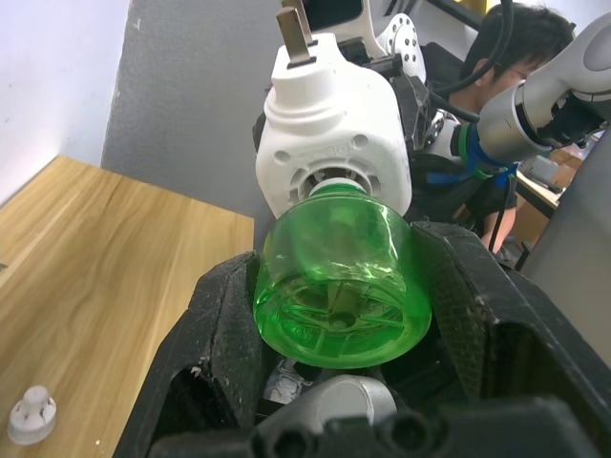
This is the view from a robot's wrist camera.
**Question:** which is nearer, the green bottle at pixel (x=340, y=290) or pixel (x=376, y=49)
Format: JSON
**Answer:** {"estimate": "green bottle at pixel (x=340, y=290)"}

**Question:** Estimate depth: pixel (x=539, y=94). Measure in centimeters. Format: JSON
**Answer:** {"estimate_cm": 27.6}

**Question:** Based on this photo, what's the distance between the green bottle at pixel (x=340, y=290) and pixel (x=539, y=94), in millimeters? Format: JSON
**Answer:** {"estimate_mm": 277}

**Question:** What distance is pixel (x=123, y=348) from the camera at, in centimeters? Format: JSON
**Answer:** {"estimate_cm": 27.8}

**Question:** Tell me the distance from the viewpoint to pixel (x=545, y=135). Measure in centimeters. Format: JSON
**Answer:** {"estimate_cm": 28.3}

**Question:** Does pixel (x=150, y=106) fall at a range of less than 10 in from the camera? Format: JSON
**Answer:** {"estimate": false}

